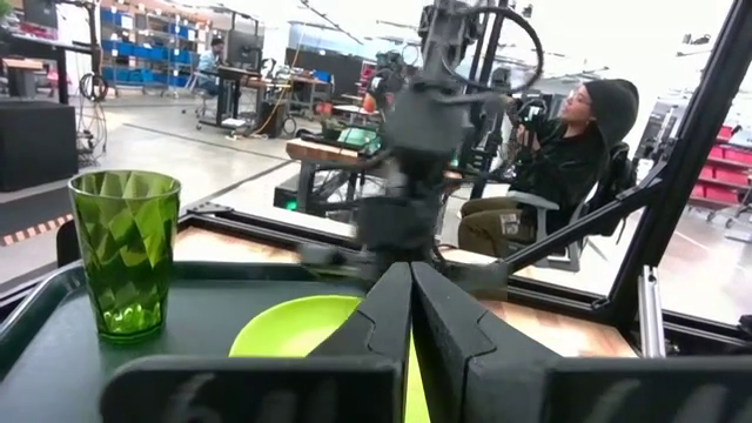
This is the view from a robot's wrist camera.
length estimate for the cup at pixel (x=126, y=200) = 17.3 cm.
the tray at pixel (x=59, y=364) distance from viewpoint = 34.0 cm.
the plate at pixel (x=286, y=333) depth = 41.9 cm.
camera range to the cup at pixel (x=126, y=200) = 33.1 cm.
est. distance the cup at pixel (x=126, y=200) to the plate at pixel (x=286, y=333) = 20.6 cm.
